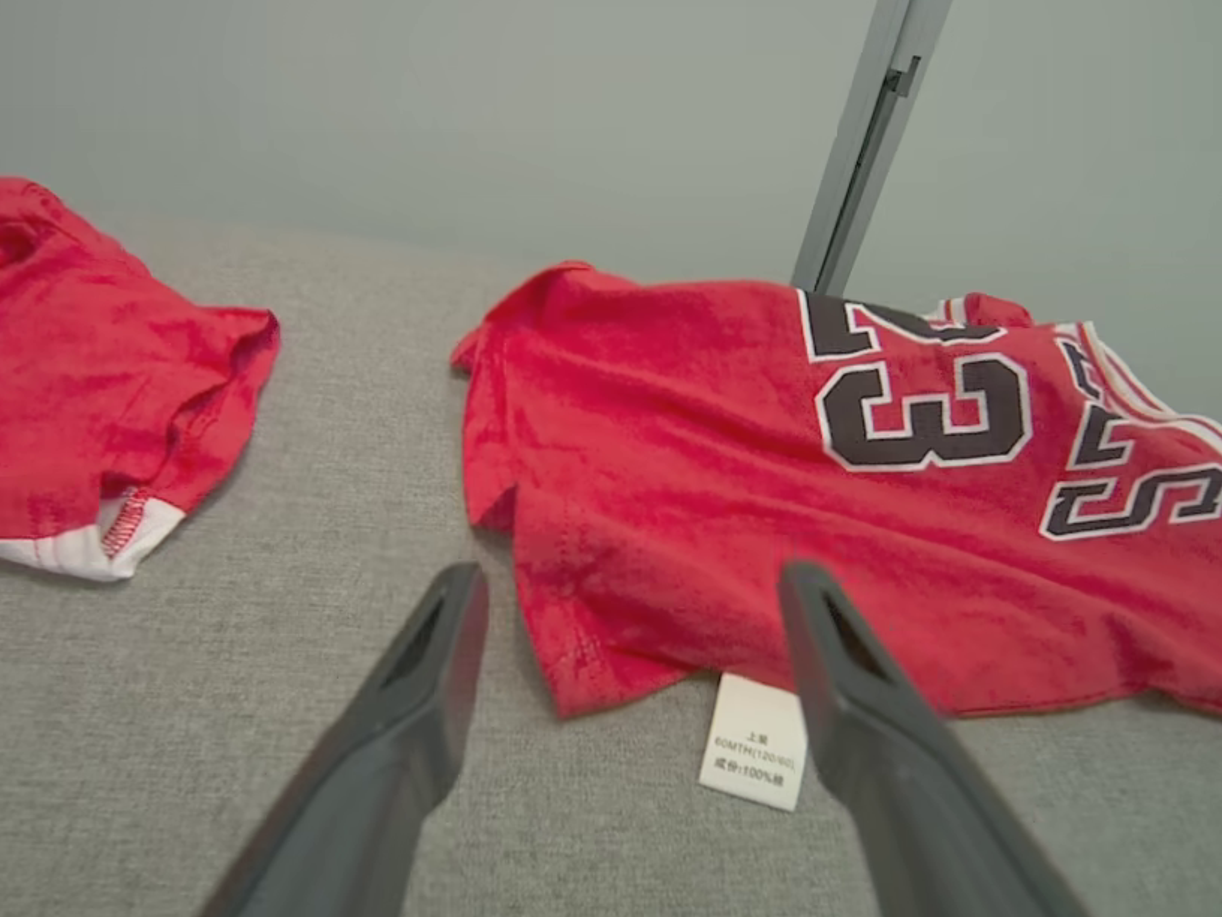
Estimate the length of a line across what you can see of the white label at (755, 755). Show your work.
Real size ≈ 2.9 cm
Opposite edges: (746, 798), (771, 688)
Size in the image = √((771 − 746)² + (798 − 688)²) = 113 px
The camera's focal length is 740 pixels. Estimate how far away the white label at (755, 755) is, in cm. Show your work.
Distance = focal length × real size ÷ size in the image = 740 × 2.9 ÷ 113 = 19.0 cm
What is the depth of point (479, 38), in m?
0.59
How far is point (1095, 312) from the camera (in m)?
0.81
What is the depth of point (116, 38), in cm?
56.0
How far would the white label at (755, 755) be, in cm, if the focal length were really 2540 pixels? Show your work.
Distance = focal length × real size ÷ size in the image = 2540 × 2.9 ÷ 113 = 65.2 cm
